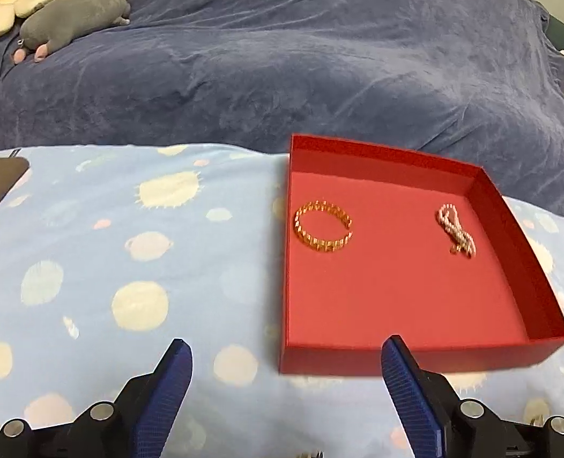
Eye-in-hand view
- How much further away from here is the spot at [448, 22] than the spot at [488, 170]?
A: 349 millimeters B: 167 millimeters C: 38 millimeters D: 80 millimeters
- B: 167 millimeters
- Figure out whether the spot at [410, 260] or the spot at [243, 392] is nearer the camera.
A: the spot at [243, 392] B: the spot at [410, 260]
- A: the spot at [243, 392]
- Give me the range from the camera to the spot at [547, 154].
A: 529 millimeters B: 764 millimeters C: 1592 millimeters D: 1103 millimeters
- B: 764 millimeters
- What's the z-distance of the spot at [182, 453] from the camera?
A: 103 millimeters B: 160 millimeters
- B: 160 millimeters
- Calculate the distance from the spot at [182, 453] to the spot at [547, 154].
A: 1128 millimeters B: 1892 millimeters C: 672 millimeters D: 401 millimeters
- A: 1128 millimeters
